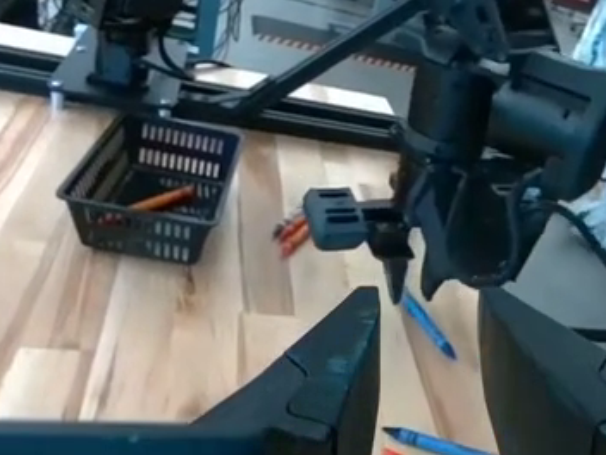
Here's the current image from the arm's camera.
Which vertical edge of the picture, left or right, is furthest from the blue crayon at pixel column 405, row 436?
left
Want the blue crayon farther from the image centre? Push it from which side, left or right?
left
